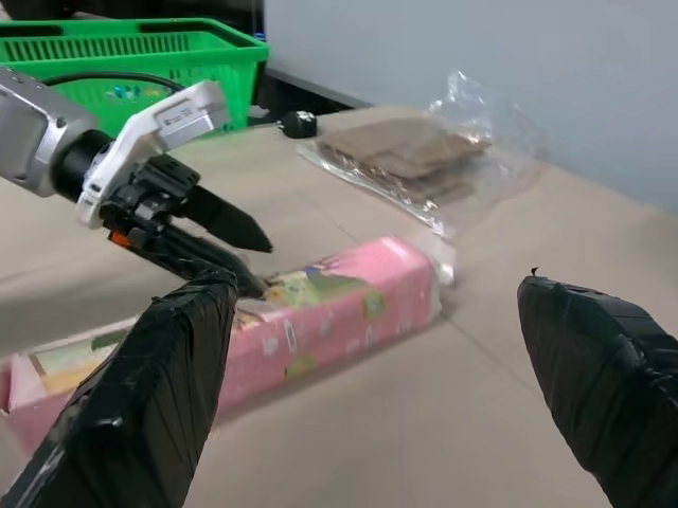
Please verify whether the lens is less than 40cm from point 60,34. No
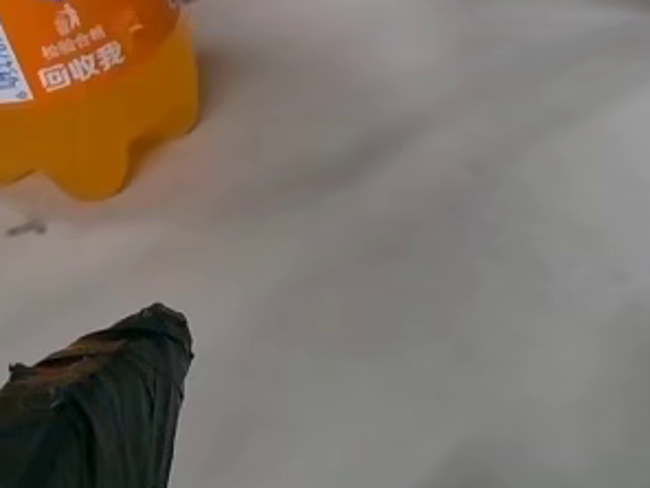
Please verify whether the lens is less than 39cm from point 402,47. Yes
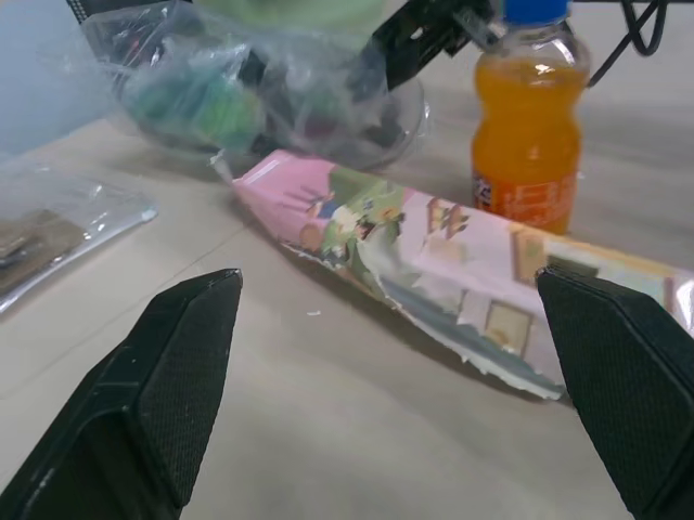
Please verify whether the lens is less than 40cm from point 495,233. Yes
